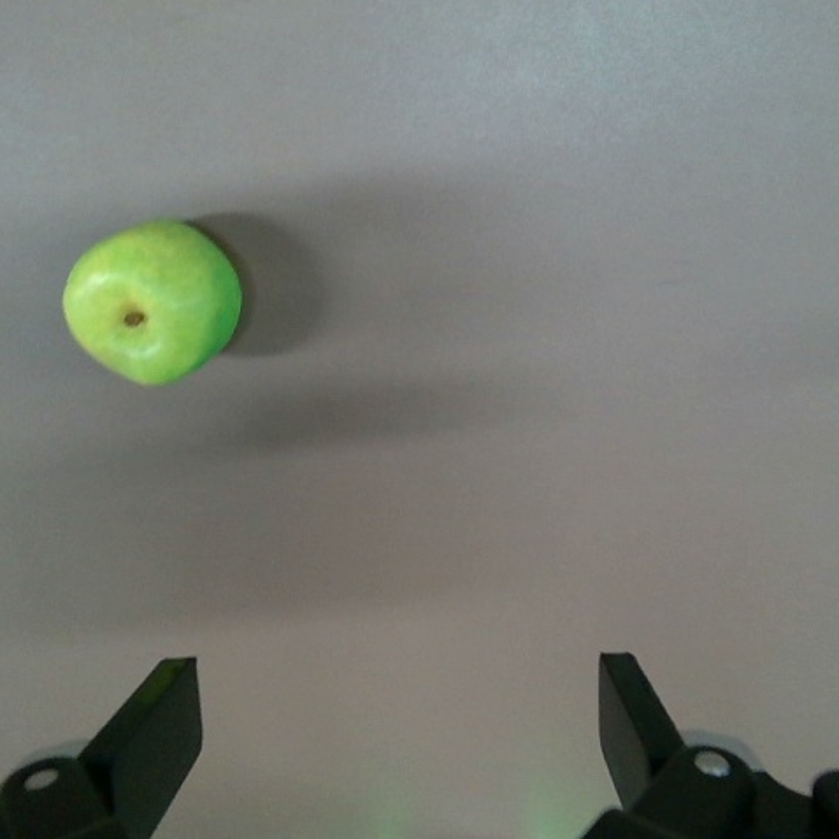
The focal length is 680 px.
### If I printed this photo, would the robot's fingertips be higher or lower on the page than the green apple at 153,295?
lower

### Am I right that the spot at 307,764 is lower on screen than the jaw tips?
yes

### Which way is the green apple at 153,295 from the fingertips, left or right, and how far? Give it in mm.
left 123 millimetres

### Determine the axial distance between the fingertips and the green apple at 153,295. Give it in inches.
6.5 inches

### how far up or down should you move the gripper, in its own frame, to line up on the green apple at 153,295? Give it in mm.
up 100 millimetres

